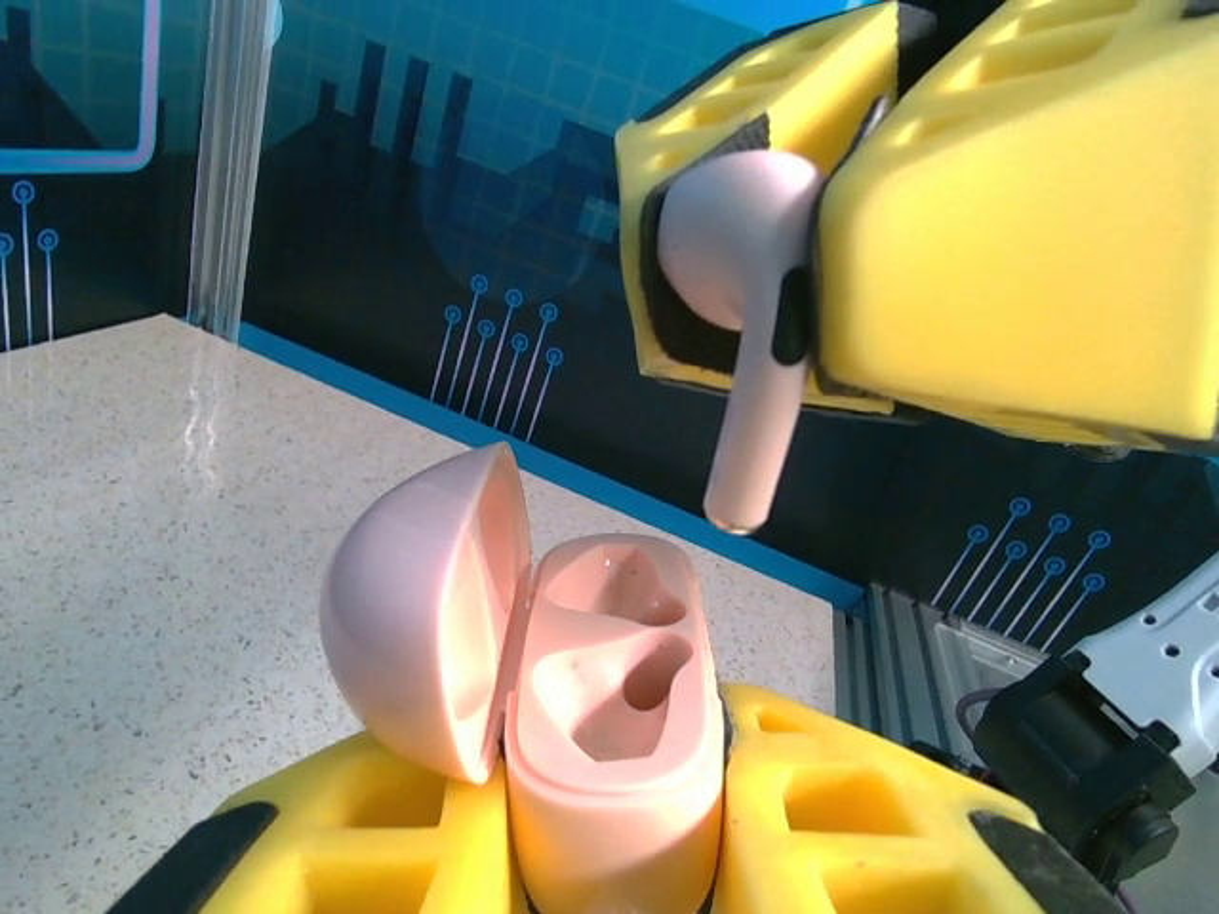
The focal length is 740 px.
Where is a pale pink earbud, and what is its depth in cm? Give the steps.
Pixel: (734, 238)
Edge pixels: (719, 525), (743, 153)
Size in the image = √((743 − 719)² + (525 − 153)²) = 373 px
Real size ≈ 3.2 cm
Distance from the camera = focal length × real size / size in the image = 740 × 3.2 / 373 = 6.3 cm
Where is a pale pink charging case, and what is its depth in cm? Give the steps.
Pixel: (578, 657)
Edge pixels: (385, 495), (717, 842)
Size in the image = √((717 − 385)² + (842 − 495)²) = 480 px
Real size ≈ 4.5 cm
Distance from the camera = focal length × real size / size in the image = 740 × 4.5 / 480 = 6.9 cm
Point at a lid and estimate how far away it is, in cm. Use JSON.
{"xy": [429, 572], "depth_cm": 6.4}
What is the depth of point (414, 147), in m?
0.684
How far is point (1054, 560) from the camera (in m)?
0.663
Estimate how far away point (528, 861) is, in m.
0.065
